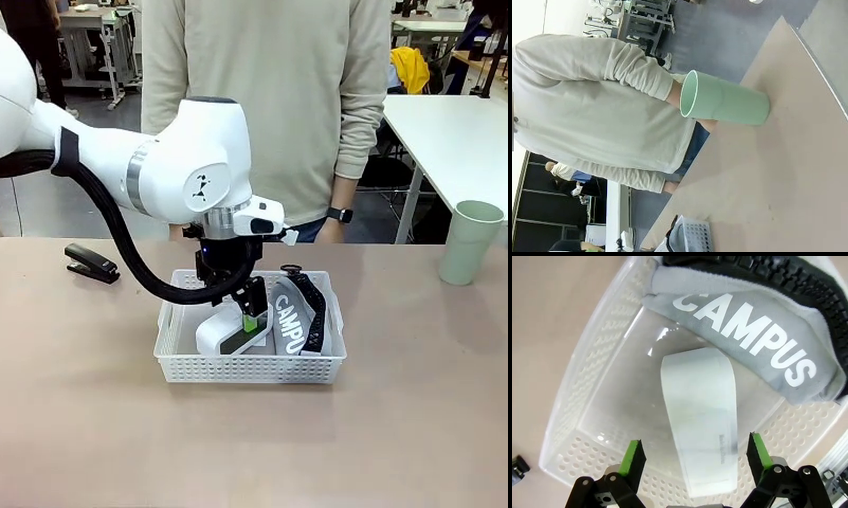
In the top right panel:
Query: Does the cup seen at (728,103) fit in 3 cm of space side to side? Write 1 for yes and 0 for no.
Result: 0
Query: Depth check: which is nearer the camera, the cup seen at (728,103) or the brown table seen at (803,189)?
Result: I'd say the brown table.
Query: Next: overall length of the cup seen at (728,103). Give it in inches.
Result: It's 6.8 in long.
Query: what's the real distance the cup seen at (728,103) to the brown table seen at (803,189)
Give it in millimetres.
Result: Roughly 201 mm in a straight line.
